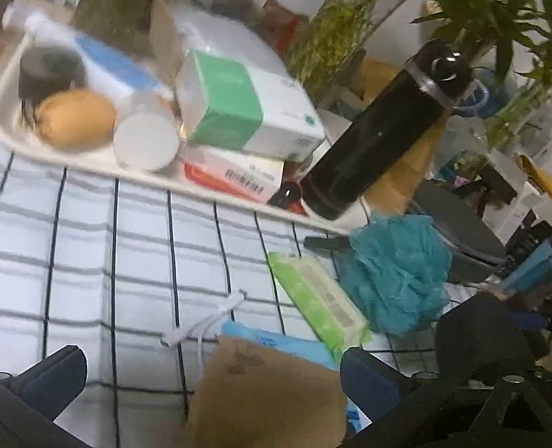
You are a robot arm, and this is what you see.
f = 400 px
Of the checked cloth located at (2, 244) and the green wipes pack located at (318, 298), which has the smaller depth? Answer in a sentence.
Of the green wipes pack located at (318, 298) and the checked cloth located at (2, 244), the one nearer the lens is the checked cloth.
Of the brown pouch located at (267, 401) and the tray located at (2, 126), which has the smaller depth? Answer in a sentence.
Of the tray located at (2, 126) and the brown pouch located at (267, 401), the one nearer the lens is the brown pouch.
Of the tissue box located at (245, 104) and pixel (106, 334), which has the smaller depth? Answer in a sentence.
Of pixel (106, 334) and the tissue box located at (245, 104), the one nearer the lens is pixel (106, 334).
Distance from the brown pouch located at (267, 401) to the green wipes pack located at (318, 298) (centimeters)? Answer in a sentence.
The green wipes pack located at (318, 298) and the brown pouch located at (267, 401) are 12.4 cm apart.
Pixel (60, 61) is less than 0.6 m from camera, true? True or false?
true
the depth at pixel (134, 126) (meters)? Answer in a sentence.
From the viewpoint of this photo, pixel (134, 126) is 0.287 m away.
